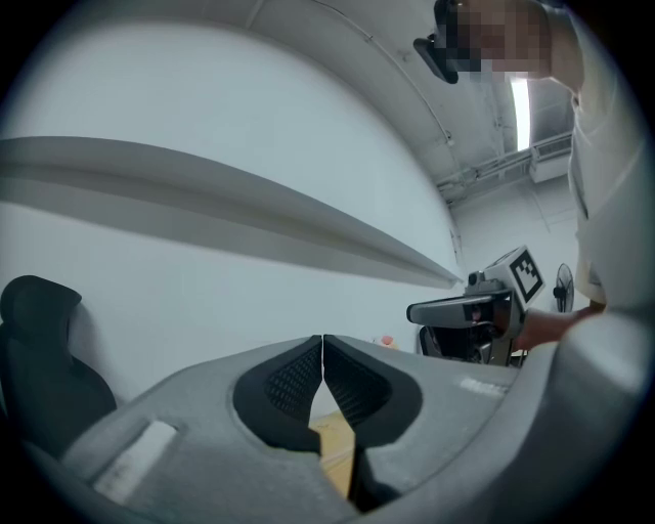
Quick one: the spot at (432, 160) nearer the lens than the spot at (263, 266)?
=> no
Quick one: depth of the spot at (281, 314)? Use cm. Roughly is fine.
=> about 46 cm
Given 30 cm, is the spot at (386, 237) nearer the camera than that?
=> no
